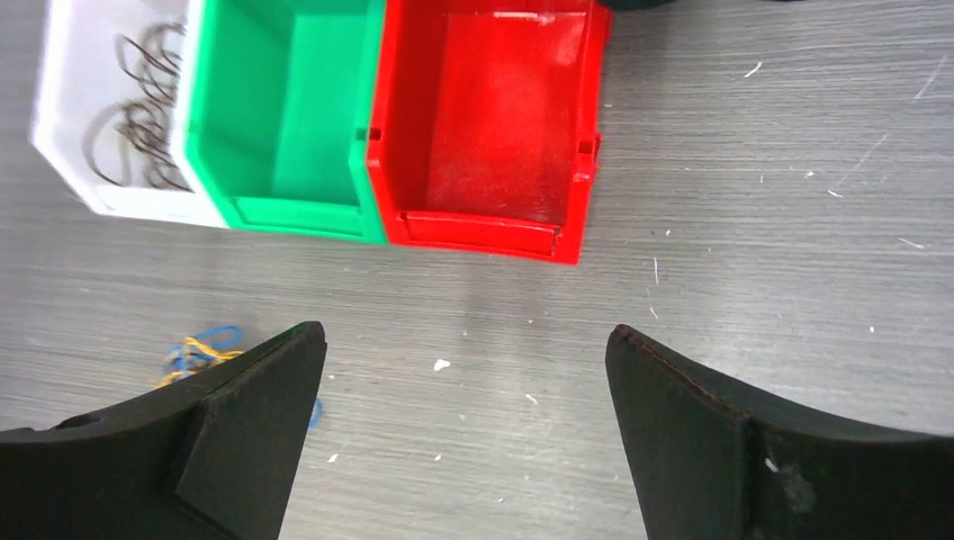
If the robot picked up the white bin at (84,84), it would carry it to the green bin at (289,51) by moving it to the right in the frame.
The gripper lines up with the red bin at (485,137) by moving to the right.
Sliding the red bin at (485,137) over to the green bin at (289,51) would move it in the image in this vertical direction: up.
